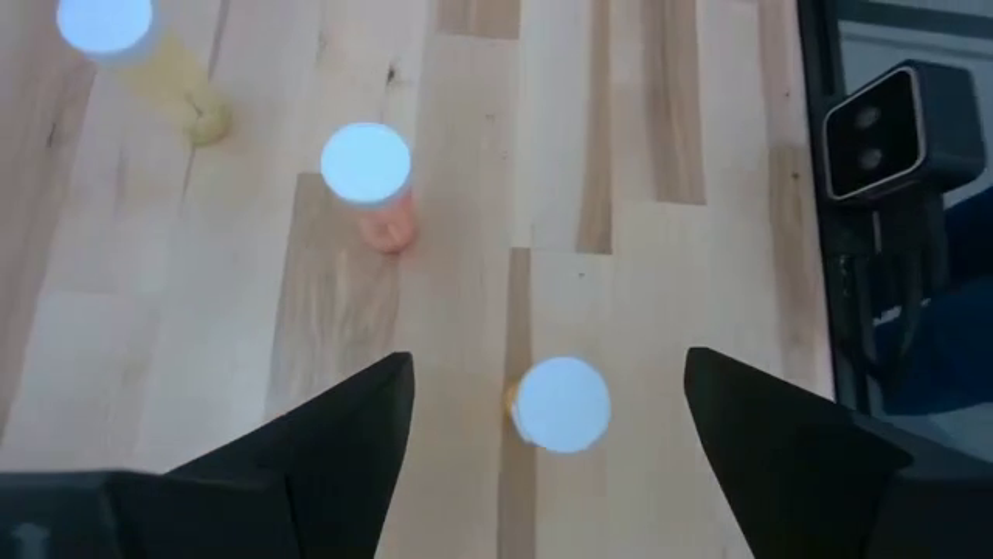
Prompt: In a horizontally flipped copy of this image, which side of the bottle near (366, 152) would the white cap near (560, 412) be on, right or left?
Response: Left.

Prompt: If this photo were flipped horizontally, which side of the bottle near (366, 152) would the white cap near (560, 412) appear on, right or left?
Response: Left.

